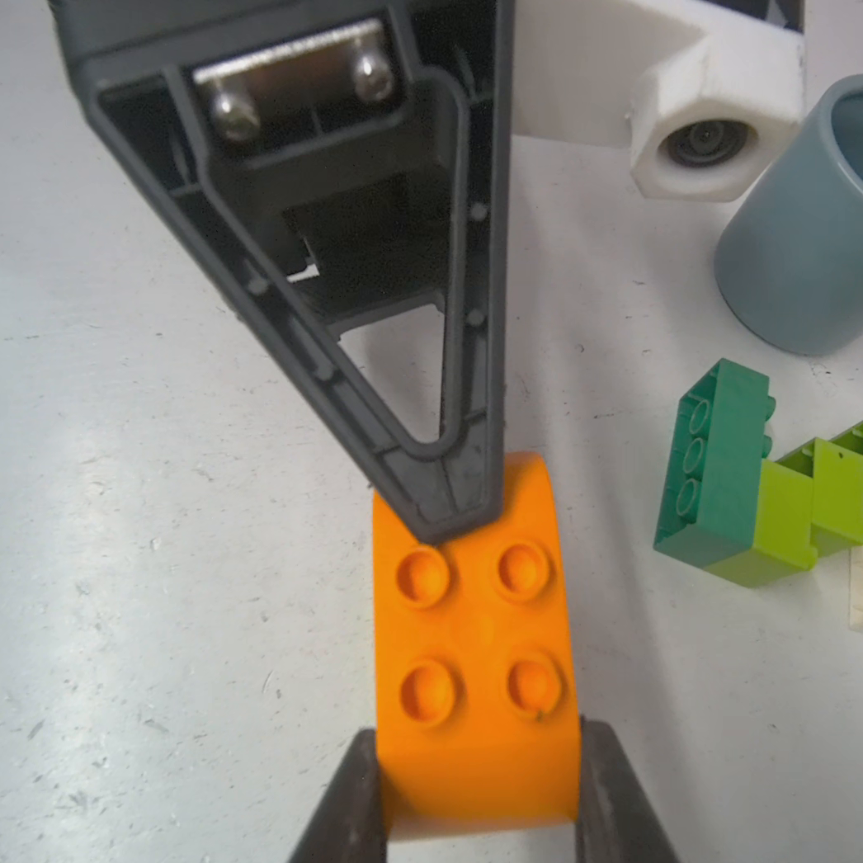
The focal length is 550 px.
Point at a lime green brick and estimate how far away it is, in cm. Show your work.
Pixel: (782, 551)
Opposite edges: (748, 586), (808, 478)
Apparent span = sqrt((808 - 748)**2 + (586 - 478)**2) = 124 px
Actual span ~ 4.0 cm
Distance = focal length * actual span / apparent span = 550 * 4.0 / 124 = 17.7 cm
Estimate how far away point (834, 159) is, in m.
0.186
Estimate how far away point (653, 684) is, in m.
0.184
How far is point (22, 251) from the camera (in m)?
0.207
